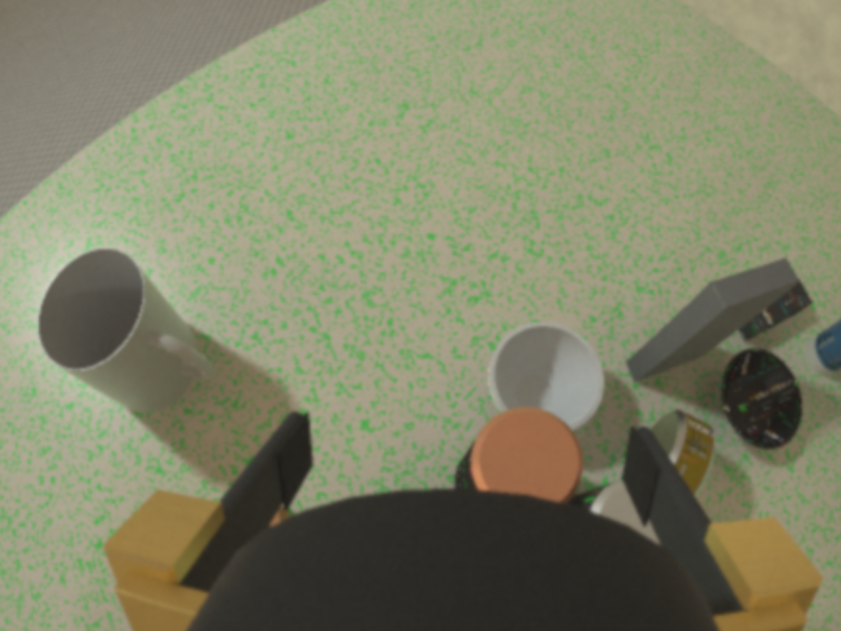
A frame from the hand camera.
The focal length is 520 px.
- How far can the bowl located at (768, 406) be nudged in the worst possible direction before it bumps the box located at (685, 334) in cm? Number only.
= 1.8
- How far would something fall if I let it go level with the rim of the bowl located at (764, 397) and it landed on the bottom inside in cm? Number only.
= 2.2
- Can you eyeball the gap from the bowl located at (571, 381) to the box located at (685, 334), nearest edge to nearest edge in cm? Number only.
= 4.7
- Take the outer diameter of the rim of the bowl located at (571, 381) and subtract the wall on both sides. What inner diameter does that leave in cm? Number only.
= 8.2
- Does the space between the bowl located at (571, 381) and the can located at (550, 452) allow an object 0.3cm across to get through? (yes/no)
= yes
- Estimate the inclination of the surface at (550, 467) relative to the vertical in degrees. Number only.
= 90
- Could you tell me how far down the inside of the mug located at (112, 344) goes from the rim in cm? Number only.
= 10.6
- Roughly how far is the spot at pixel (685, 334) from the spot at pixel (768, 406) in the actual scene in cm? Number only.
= 17.5
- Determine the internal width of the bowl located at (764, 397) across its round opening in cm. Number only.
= 9.0
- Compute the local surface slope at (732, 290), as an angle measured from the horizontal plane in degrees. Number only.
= 0
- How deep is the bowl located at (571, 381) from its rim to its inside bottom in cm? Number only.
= 4.5
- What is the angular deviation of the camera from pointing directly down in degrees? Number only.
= 25
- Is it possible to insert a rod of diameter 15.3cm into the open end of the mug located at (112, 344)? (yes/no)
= no
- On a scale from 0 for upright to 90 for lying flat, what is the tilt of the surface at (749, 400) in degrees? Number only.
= 90
